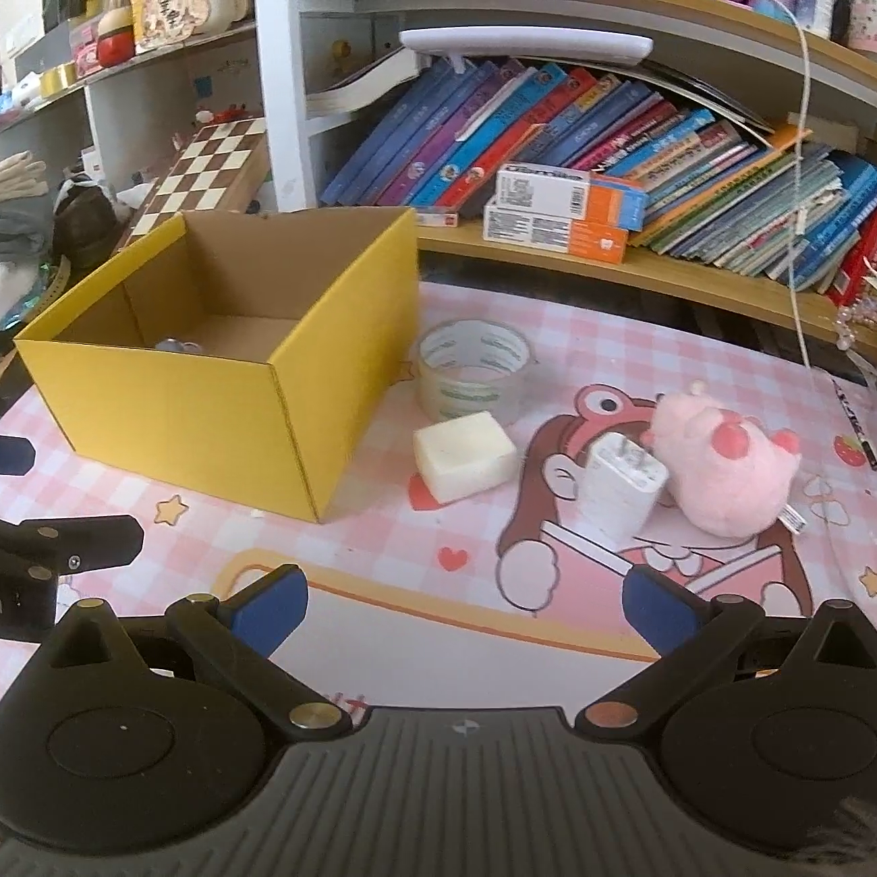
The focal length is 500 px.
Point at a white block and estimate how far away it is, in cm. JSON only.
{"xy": [465, 455], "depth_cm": 29.8}
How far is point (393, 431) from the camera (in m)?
0.35
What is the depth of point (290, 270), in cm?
41.2
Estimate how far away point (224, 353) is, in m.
0.42
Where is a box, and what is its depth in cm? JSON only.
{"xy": [293, 348], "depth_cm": 22.5}
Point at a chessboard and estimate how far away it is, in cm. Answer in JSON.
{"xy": [222, 168], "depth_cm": 46.7}
